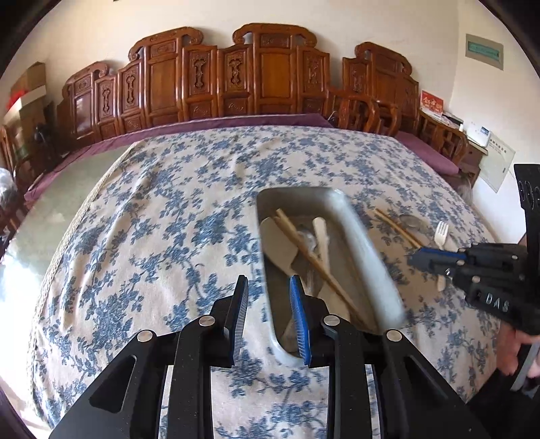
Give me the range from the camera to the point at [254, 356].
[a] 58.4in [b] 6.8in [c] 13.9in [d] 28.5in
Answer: [b] 6.8in
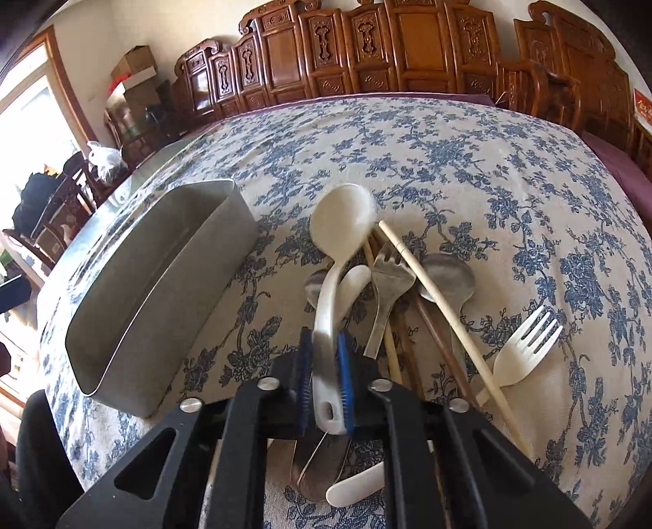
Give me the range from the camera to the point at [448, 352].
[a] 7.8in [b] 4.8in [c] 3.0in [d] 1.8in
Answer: [b] 4.8in
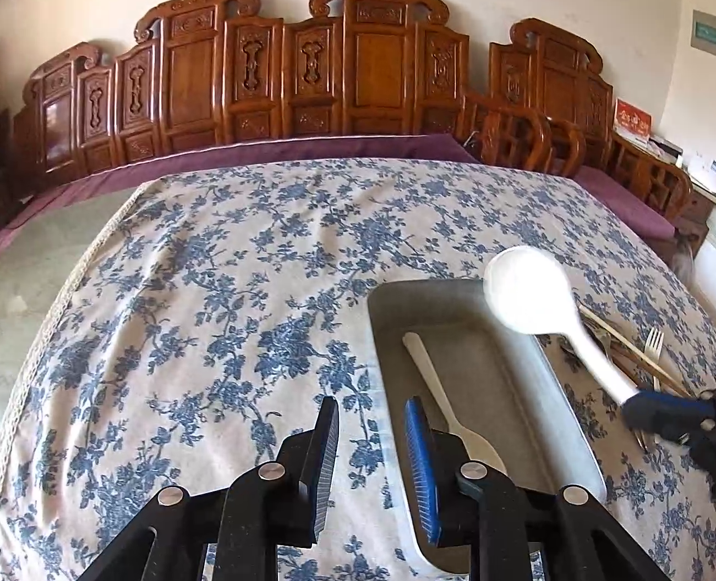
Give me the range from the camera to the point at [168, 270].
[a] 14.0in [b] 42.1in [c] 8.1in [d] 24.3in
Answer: [a] 14.0in
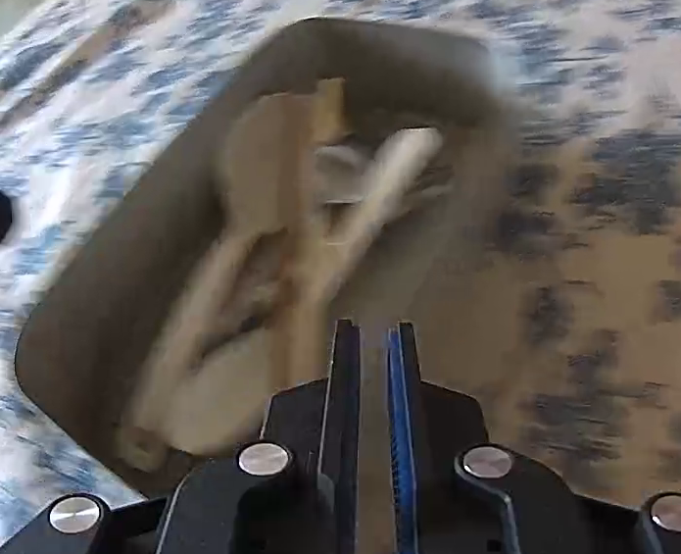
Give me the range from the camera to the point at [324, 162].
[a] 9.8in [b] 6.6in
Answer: [a] 9.8in
